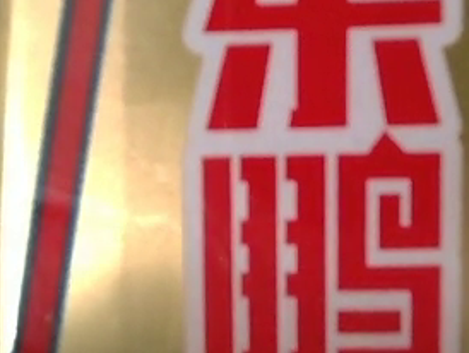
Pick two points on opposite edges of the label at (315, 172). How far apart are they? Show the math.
True size ≈ 2.1 cm
Edge pixels: (184, 172), (460, 174)
Size in pixels = √((460 - 184)² + (174 - 172)²) = 276 px
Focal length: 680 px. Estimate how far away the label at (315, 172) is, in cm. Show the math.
Depth = focal length · true size / size in pixels = 680 · 2.1 / 276 = 5.2 cm
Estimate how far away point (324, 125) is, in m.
0.050
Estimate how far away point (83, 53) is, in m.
0.052
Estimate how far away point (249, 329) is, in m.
0.049
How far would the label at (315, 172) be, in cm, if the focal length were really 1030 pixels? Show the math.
Depth = focal length · true size / size in pixels = 1030 · 2.1 / 276 = 7.8 cm
